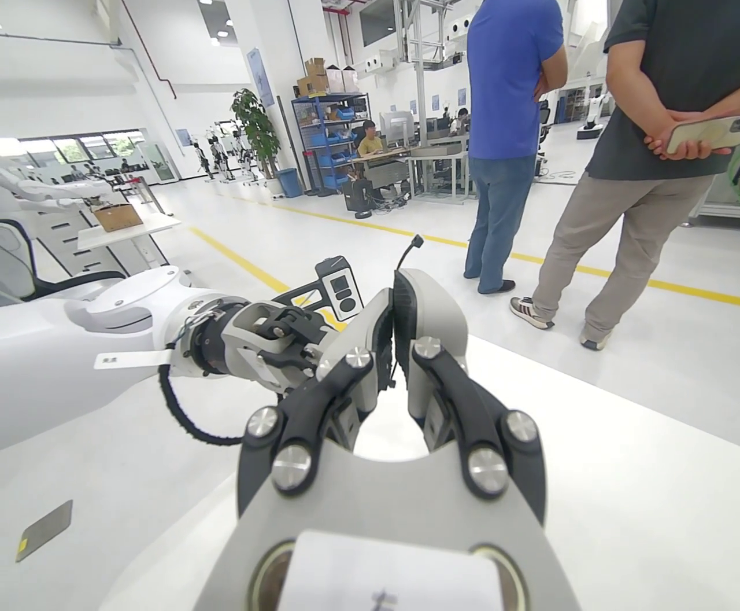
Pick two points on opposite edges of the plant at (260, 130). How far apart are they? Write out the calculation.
Real size: about 51.6 cm
Edges: (247, 138), (272, 125)
Size in the image = sqrt((272 - 247)^2 + (138 - 125)^2) = 28 px
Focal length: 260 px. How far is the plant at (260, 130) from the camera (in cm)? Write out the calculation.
Depth = focal length * real size / size in the image = 260 * 51.6 / 28 = 479.1 cm
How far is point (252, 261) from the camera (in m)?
2.829
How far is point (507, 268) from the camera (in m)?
2.072
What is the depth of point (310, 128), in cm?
460.4
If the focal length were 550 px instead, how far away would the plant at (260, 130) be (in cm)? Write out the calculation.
Depth = focal length * real size / size in the image = 550 * 51.6 / 28 = 1013.6 cm
